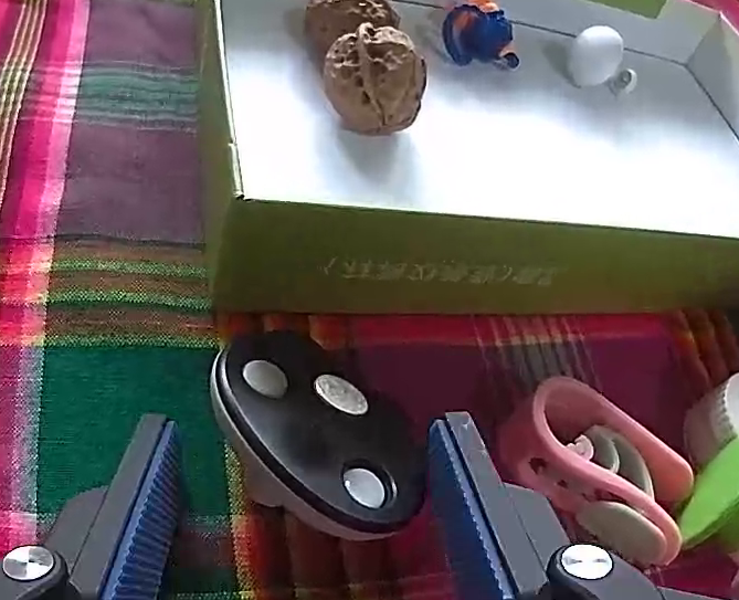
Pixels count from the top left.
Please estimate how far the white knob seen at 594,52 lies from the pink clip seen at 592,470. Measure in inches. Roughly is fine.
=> Around 7 in.
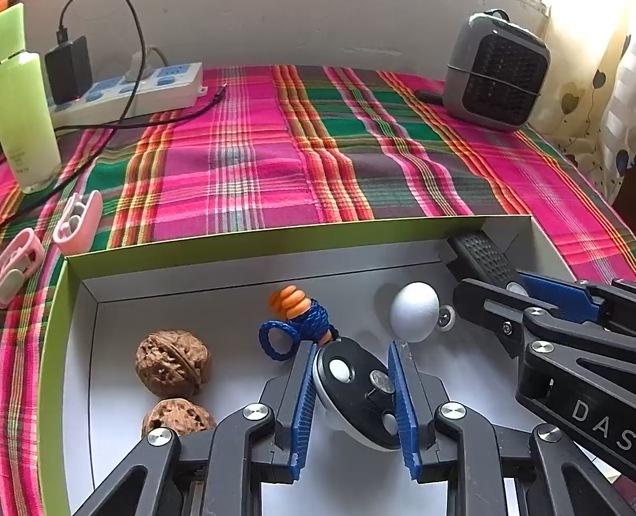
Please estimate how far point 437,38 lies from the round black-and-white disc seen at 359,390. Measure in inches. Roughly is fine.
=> Around 22 in.
